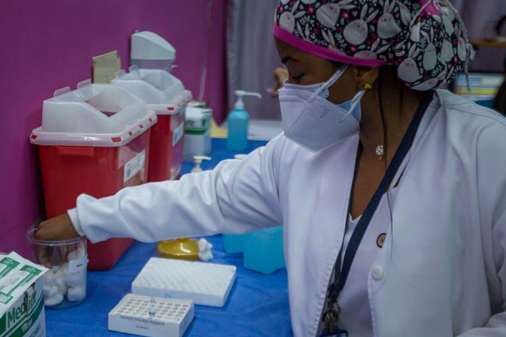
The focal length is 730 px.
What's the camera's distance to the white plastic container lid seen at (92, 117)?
roughly 47.5 in
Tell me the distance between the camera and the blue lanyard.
roughly 37.2 in
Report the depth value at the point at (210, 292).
roughly 45.6 in
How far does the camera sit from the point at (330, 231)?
roughly 38.3 in
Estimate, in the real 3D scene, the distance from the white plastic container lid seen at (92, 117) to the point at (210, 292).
roughly 13.7 in
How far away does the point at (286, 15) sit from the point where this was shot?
roughly 35.0 in
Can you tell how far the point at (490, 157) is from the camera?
roughly 33.9 in
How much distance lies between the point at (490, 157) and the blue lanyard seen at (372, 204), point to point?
roughly 6.0 in
